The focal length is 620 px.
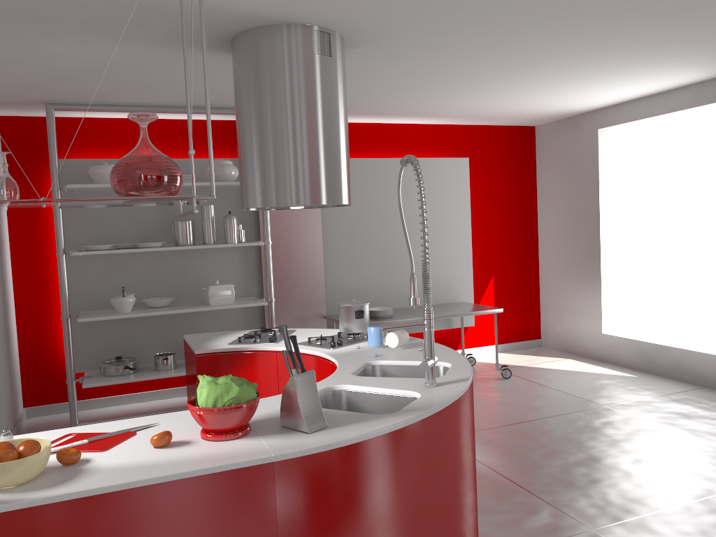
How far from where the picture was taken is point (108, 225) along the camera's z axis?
5.30 metres

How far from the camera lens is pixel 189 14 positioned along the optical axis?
3043mm

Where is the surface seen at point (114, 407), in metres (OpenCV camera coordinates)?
(-2.20, 1.26, 5.59)

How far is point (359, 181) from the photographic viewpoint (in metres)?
6.13

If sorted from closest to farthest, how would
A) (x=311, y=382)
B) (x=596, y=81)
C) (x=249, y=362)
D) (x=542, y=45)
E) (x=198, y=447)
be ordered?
(x=198, y=447), (x=311, y=382), (x=249, y=362), (x=542, y=45), (x=596, y=81)

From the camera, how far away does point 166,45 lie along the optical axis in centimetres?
351

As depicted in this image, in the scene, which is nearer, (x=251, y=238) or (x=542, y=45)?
(x=542, y=45)

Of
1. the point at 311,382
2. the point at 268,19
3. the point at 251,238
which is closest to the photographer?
the point at 311,382

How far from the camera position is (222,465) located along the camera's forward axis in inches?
67.8

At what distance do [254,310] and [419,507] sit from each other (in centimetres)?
392

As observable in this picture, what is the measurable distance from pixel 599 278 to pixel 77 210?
505cm

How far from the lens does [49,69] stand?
3902 millimetres

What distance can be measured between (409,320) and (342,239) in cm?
111

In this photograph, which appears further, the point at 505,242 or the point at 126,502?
the point at 505,242

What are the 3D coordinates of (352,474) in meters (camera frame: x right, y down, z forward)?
(-0.02, 0.63, 1.90)

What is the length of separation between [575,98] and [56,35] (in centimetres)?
432

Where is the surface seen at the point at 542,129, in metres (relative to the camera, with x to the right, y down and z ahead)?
(2.12, -1.60, 7.11)

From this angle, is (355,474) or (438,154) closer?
(355,474)

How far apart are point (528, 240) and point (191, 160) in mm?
5738

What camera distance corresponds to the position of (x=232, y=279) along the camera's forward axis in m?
5.71

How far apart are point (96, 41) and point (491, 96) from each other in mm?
3277

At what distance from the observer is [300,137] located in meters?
3.30

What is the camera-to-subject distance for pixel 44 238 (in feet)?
17.7
